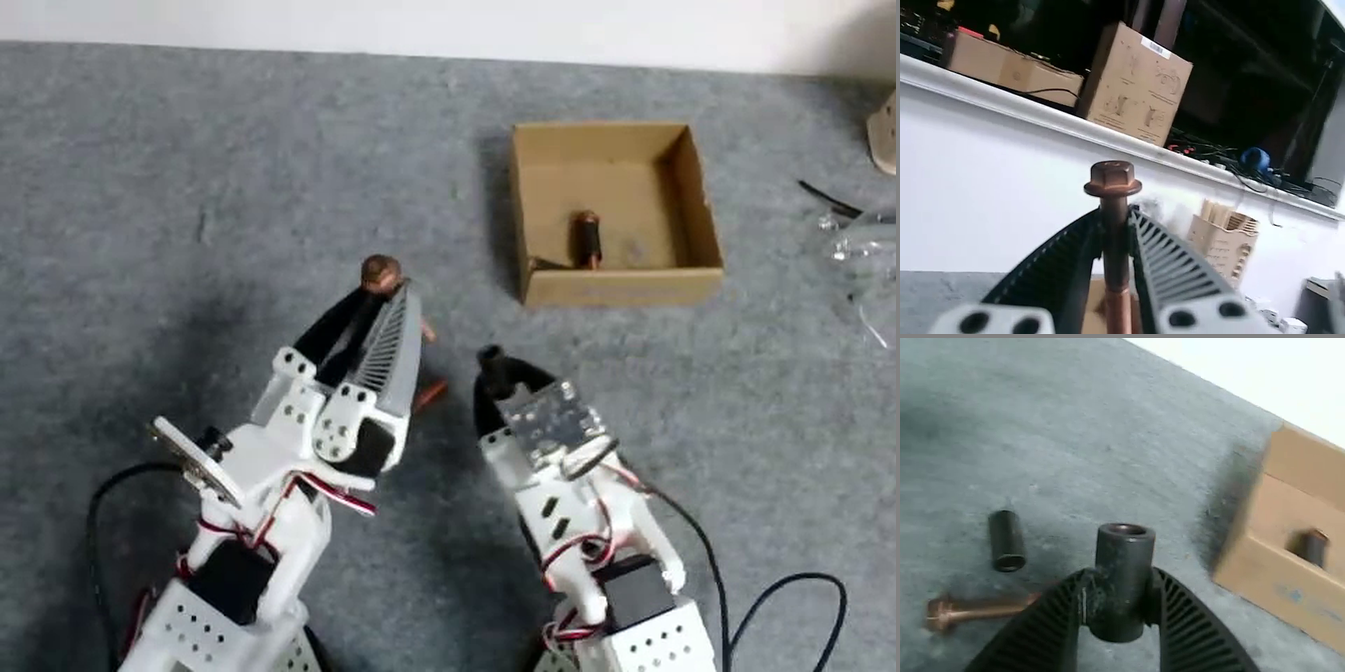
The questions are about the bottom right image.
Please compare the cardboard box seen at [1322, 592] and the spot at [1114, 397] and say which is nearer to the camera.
the cardboard box seen at [1322, 592]
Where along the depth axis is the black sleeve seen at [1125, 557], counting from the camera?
around 11.3 cm
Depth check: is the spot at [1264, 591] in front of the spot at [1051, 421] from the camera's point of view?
yes
